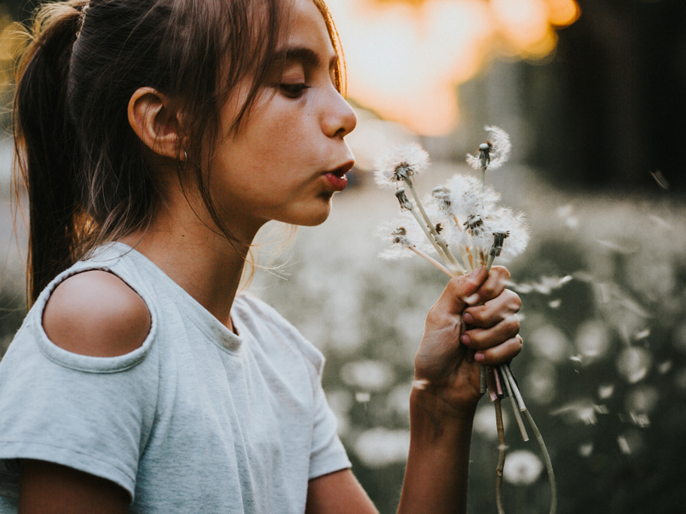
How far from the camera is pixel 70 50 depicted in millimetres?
1346

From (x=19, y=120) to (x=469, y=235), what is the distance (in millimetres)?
1048

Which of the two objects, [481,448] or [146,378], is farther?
[481,448]

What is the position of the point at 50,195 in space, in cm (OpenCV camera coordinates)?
(-68, -14, 140)

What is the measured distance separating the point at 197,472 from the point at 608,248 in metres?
3.18

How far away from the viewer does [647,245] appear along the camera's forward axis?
3331 millimetres

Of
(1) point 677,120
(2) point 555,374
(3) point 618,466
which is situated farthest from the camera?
(1) point 677,120

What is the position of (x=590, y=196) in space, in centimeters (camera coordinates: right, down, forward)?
(236, -57, 575)

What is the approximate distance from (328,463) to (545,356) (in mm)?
1490

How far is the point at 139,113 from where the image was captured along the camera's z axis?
46.8 inches

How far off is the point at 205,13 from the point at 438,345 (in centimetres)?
81

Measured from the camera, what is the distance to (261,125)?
1147 millimetres

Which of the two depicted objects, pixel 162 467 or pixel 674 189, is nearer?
pixel 162 467

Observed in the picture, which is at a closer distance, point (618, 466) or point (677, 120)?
point (618, 466)

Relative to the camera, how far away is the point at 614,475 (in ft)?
6.78

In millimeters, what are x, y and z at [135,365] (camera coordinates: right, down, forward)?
(-323, 169, 938)

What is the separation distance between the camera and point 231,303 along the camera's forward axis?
4.30ft

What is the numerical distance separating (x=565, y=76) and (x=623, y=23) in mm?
1669

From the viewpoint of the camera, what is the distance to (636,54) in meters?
6.24

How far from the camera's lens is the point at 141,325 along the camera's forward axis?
979mm

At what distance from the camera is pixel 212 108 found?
45.8 inches

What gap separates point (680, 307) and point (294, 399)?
6.59 feet

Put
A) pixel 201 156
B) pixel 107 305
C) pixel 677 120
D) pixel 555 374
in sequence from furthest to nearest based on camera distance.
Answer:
pixel 677 120
pixel 555 374
pixel 201 156
pixel 107 305
